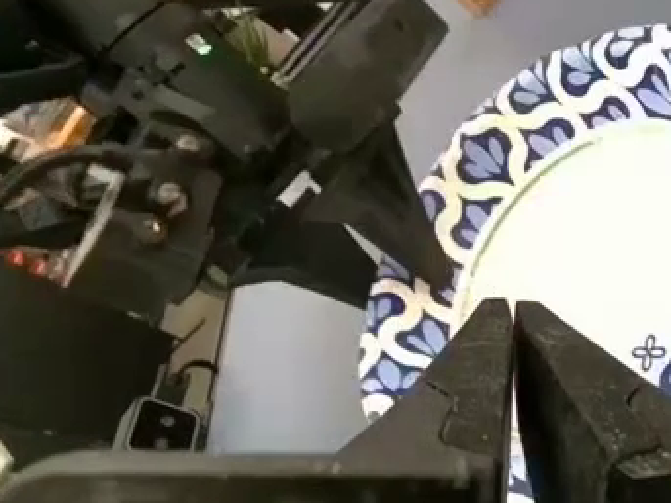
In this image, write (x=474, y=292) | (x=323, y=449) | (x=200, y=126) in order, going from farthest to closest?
1. (x=323, y=449)
2. (x=474, y=292)
3. (x=200, y=126)

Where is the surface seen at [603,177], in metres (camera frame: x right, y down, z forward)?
(0.103, -0.029, 0.231)

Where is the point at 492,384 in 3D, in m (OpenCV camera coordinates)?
(0.018, 0.015, 0.070)

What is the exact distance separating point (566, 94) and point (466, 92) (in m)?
0.184

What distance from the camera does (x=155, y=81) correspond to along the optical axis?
0.748ft

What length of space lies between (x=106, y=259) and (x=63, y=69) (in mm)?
70

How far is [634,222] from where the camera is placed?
0.211m

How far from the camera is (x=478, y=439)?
2.34 inches

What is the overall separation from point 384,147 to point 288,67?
0.590m

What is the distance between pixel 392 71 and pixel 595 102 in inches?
3.83

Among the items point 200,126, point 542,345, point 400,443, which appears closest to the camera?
point 400,443

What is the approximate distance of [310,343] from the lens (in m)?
0.429

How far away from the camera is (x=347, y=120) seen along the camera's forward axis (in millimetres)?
199

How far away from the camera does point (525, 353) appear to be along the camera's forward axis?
0.085 meters

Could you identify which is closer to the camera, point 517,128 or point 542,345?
point 542,345

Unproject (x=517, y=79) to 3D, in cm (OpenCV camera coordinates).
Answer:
(7.7, -7.3, 25.7)

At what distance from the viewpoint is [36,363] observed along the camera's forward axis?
292.9 centimetres

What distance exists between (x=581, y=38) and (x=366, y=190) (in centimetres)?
19.0

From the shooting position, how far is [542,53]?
0.365 m

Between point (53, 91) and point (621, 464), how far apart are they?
221 millimetres

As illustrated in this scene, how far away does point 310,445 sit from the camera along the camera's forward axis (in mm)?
365

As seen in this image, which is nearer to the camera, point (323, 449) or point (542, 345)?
point (542, 345)
